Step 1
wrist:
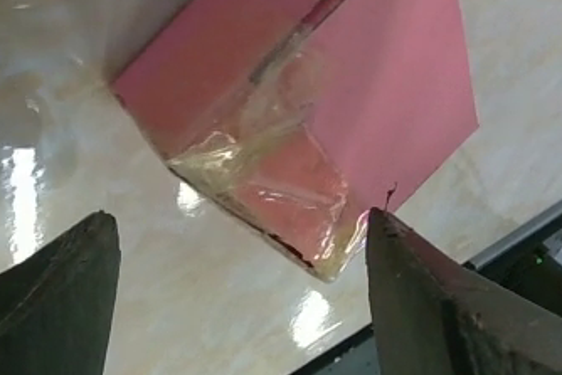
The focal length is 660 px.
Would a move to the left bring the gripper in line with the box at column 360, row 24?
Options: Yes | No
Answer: No
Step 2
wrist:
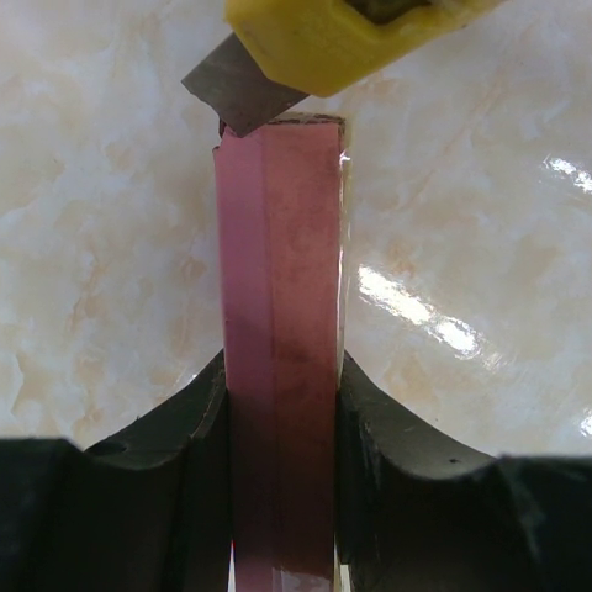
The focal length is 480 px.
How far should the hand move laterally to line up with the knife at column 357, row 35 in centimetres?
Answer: right by 0.9 cm
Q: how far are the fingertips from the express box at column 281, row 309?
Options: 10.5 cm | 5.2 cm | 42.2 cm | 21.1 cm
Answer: 5.2 cm
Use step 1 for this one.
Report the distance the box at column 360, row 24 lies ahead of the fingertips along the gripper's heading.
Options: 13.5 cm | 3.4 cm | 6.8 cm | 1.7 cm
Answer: 3.4 cm
